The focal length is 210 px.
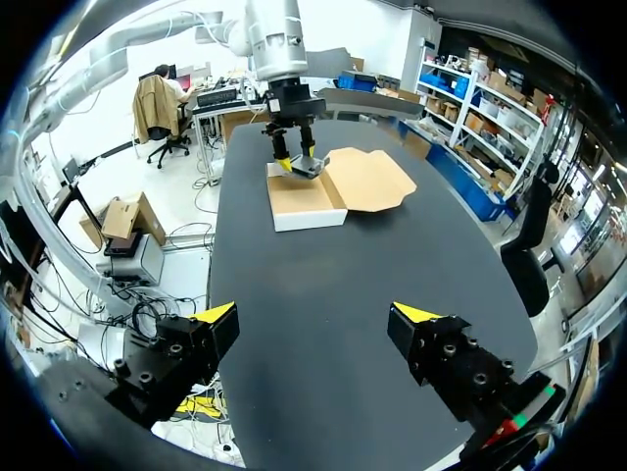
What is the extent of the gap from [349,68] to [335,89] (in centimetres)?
153.4

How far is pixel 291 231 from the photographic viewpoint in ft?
1.313

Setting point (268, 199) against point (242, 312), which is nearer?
point (242, 312)

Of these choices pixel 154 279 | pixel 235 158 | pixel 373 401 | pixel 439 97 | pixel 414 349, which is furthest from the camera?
pixel 439 97

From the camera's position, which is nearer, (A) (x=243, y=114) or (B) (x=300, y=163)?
(B) (x=300, y=163)

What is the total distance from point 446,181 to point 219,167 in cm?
257.3

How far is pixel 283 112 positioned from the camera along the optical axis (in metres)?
0.326

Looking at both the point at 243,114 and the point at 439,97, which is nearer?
the point at 243,114

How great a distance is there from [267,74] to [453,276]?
0.535m

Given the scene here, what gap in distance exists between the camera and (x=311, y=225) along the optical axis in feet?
1.321

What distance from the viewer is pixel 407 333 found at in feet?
0.279

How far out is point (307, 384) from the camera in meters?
0.225

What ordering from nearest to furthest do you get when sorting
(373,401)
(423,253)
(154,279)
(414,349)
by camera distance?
(414,349) → (373,401) → (423,253) → (154,279)

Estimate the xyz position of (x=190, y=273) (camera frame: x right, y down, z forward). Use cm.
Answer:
(-71.9, 21.5, 101.8)

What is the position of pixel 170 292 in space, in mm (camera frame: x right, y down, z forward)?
(-807, 318, 913)

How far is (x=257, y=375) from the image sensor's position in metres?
0.226

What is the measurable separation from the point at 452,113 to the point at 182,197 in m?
3.527

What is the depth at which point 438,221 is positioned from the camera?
473 millimetres

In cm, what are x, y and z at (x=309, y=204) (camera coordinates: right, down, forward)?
(-1.5, -6.9, 45.3)

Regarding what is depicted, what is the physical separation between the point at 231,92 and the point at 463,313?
1.774 metres

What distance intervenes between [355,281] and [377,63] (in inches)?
153.09

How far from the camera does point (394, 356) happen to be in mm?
256

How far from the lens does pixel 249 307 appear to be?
0.955ft
